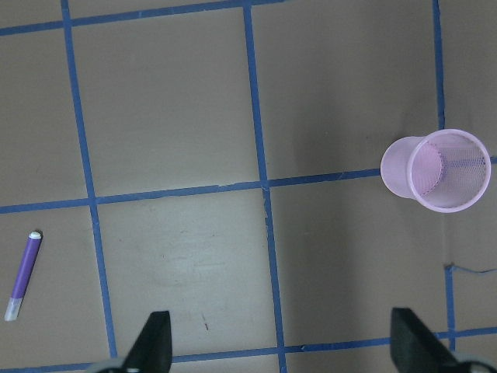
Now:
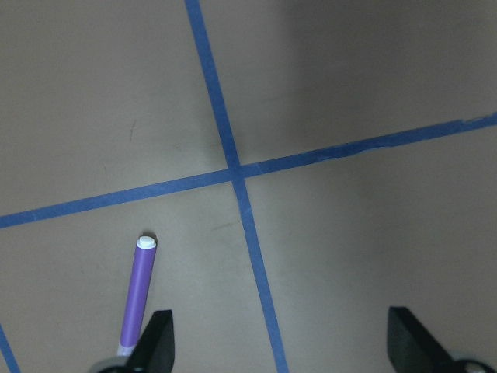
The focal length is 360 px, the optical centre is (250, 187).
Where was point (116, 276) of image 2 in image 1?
[15, 254]
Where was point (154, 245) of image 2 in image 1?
[40, 237]
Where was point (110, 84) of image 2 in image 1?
[29, 144]
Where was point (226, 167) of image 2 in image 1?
[87, 197]
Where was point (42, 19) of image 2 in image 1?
out of view
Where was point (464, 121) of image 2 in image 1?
[218, 187]
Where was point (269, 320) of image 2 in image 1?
[104, 293]
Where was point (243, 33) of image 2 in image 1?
[103, 127]
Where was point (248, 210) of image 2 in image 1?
[97, 223]
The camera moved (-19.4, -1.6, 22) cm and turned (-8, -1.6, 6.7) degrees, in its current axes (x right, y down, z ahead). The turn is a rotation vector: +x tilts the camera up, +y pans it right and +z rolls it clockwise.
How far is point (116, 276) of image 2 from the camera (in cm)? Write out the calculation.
In image 1: (15, 254)
Lens distortion: small
Without the rotation = (15, 254) rotated by (8, 1.6, -6.7) degrees = (40, 228)
Disparity in x = 40 − 116 = -76 px
Pixels from centre = 40 − 250 = -210 px
Depth = (focal length × move right − pixels from centre × move ahead) / disparity = (360 × (-19.4) − (-210) × 22) / (-76) = (-6984 − (-4620)) / (-76) = -2364 / (-76) = 31.1 cm
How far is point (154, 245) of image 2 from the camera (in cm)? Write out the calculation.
In image 1: (40, 237)
Lens distortion: small
Without the rotation = (40, 237) rotated by (8, 1.6, -6.7) degrees = (60, 209)
Disparity in x = 60 − 154 = -94 px
Pixels from centre = 60 − 250 = -190 px
Depth = (focal length × move right − pixels from centre × move ahead) / disparity = (360 × (-19.4) − (-190) × 22) / (-94) = (-6984 − (-4180)) / (-94) = -2804 / (-94) = 29.8 cm
